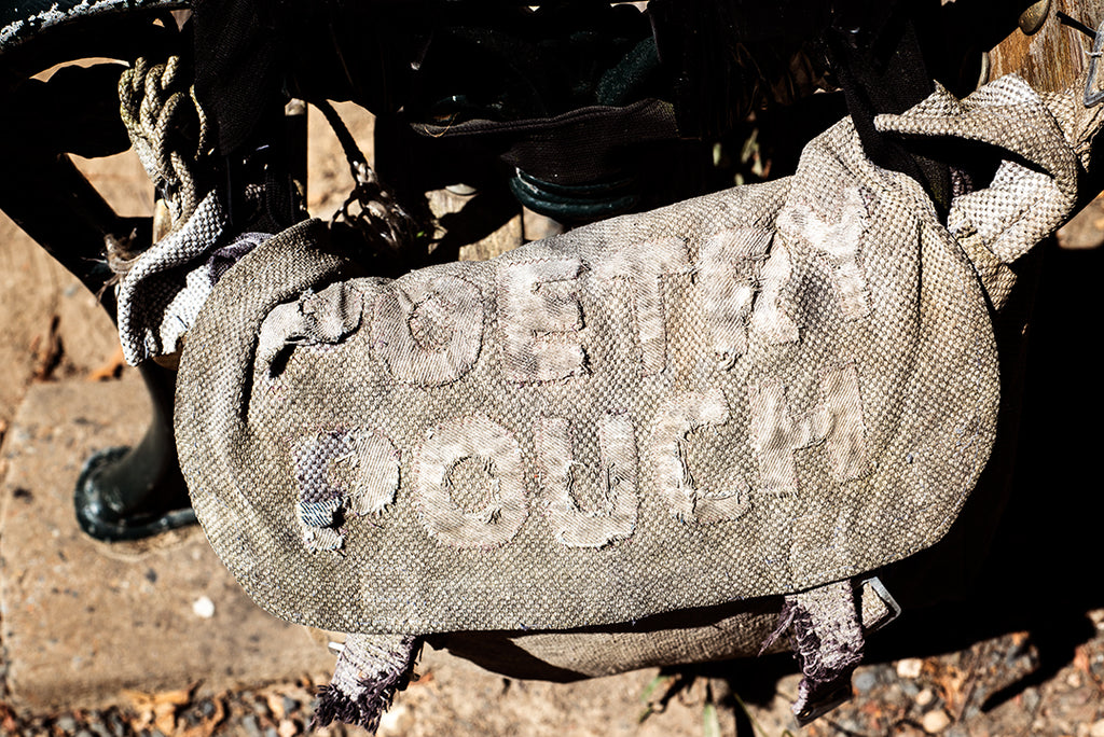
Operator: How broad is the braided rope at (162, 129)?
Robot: ~37 mm
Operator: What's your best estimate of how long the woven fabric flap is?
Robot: ~368 mm
